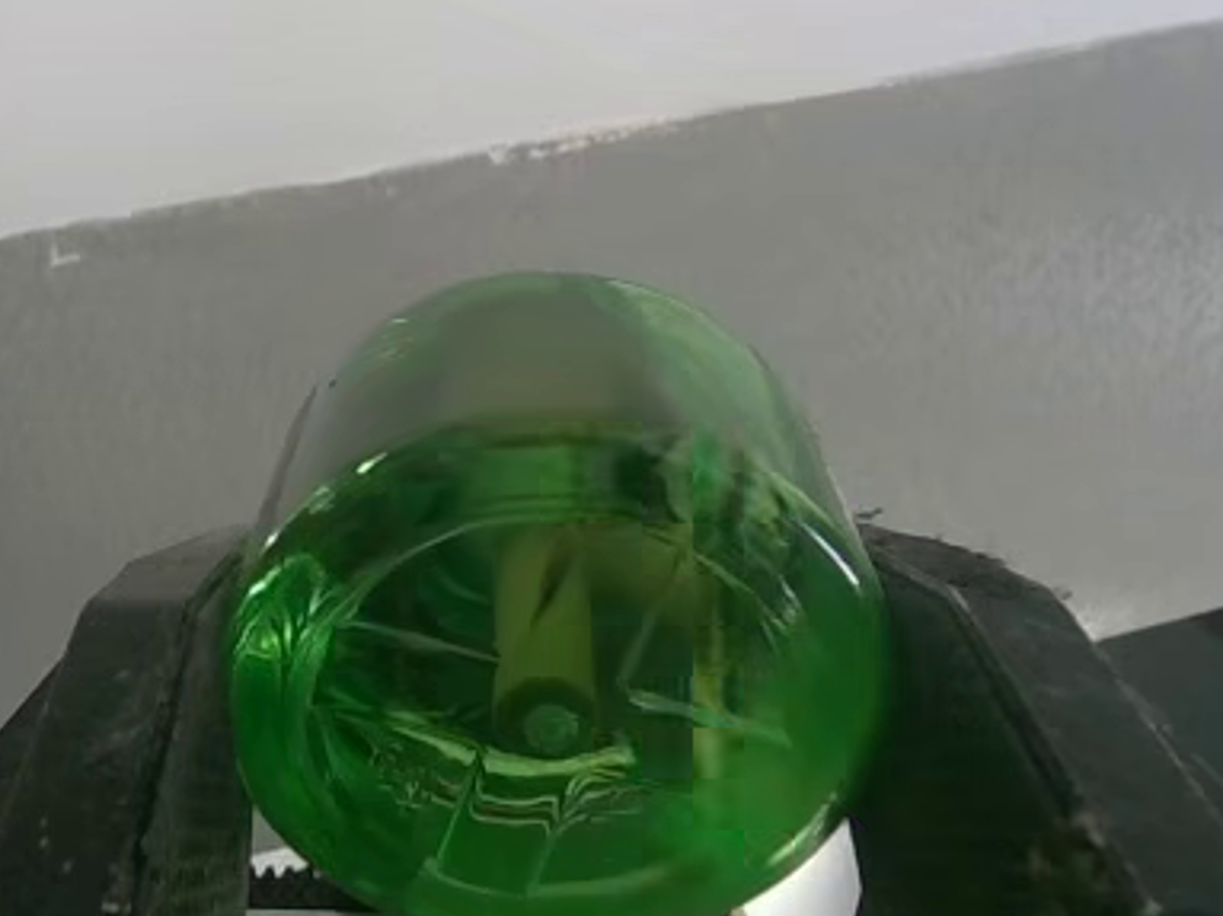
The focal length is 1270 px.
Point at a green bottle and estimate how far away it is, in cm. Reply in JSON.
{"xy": [560, 623], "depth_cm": 7.9}
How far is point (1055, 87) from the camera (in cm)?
69.6
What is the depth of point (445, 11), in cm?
47.2
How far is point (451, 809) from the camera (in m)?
0.08
